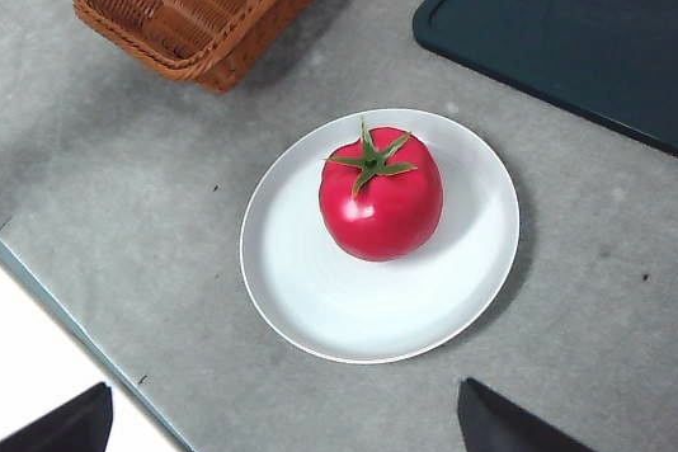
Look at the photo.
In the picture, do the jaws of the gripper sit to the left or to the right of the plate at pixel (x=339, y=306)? Left
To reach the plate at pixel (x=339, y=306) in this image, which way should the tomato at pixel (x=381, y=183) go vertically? Down
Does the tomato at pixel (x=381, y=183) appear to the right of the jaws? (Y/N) Y
